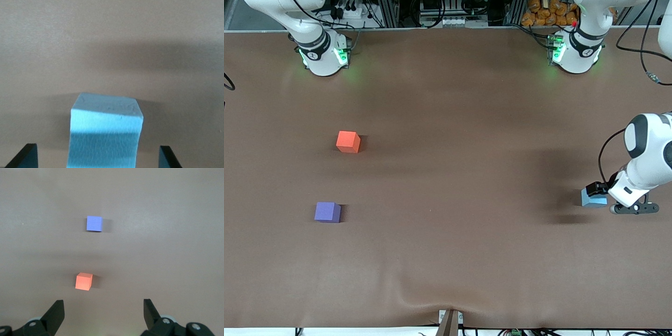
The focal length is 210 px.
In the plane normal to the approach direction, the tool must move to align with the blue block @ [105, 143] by 1 centimetre right and 1 centimetre up.
